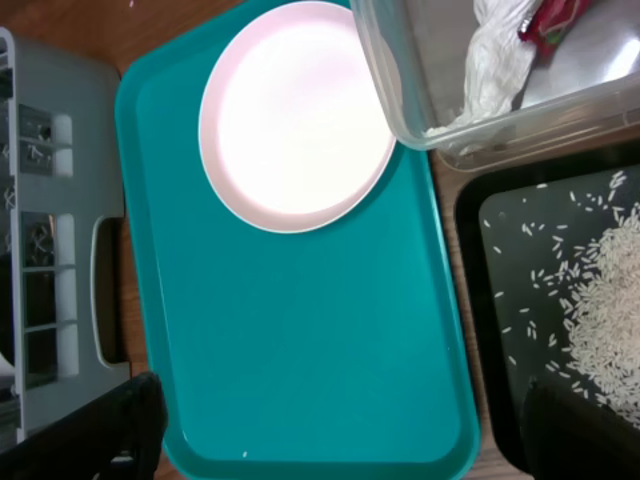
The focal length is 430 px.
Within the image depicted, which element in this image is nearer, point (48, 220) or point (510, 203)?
point (510, 203)

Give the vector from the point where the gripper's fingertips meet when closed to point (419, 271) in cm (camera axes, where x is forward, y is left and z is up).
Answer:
(22.7, -7.0, 1.1)

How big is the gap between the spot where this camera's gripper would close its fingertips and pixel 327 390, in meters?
0.277

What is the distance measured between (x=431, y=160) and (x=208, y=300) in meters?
0.242

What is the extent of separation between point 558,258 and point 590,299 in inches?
1.27

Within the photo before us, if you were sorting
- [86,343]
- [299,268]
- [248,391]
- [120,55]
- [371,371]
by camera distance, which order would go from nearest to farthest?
[371,371] → [299,268] → [248,391] → [86,343] → [120,55]

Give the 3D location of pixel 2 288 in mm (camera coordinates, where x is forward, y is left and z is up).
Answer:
(388, 276, -42)

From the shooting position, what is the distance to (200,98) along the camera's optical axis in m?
0.421

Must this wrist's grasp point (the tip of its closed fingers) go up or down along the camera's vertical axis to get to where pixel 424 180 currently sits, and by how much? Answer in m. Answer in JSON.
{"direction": "up", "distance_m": 0.078}

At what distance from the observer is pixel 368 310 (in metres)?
0.340

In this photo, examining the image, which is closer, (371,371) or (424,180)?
(424,180)

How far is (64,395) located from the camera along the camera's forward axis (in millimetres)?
406

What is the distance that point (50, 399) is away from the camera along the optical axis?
395 mm

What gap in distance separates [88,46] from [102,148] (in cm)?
13.8

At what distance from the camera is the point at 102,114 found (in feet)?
1.519

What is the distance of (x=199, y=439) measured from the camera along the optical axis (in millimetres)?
421

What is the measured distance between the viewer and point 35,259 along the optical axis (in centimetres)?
40.2

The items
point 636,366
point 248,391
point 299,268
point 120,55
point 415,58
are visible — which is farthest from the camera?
point 120,55

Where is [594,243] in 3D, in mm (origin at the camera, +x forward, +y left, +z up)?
(268, -176, -2)

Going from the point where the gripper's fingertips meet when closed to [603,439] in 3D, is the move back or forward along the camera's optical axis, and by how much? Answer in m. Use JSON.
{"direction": "back", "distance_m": 0.031}

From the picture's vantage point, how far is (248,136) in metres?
0.386

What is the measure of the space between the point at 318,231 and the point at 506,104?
0.570ft

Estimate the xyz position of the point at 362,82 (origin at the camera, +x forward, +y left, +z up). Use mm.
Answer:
(338, -34, 124)

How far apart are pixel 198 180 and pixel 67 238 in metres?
0.136

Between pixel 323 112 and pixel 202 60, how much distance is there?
0.149 meters

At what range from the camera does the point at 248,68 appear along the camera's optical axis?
380 millimetres
